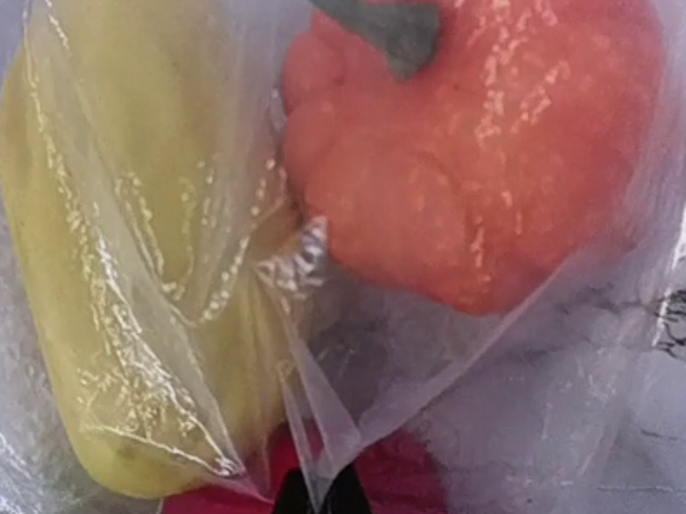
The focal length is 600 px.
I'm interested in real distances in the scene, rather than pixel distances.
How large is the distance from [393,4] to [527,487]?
4.23 inches

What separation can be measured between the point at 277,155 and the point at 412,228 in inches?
1.19

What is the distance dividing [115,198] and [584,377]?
4.03 inches

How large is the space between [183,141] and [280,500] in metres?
0.060

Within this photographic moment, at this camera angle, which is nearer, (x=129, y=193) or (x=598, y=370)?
(x=129, y=193)

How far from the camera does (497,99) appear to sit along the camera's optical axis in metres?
0.094

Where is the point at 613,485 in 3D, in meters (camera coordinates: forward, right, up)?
(0.117, 0.060, -0.051)

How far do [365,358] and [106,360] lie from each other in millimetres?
61

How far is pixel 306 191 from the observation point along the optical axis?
0.109 m

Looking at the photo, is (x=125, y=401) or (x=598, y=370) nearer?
(x=125, y=401)

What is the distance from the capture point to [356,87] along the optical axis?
10.7cm

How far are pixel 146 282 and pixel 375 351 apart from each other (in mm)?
59

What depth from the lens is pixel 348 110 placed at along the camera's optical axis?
10.8cm

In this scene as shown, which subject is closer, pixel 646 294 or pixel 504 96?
pixel 504 96

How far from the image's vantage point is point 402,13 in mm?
102

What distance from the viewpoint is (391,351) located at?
0.443ft

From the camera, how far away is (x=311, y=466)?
9.3 cm

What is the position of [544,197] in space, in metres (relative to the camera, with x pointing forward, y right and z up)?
(0.092, 0.032, 0.009)

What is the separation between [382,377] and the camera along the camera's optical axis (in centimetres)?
13.6

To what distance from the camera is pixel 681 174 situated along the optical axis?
11.5cm

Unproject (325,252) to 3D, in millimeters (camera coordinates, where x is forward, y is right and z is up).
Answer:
(108, -3, 1)
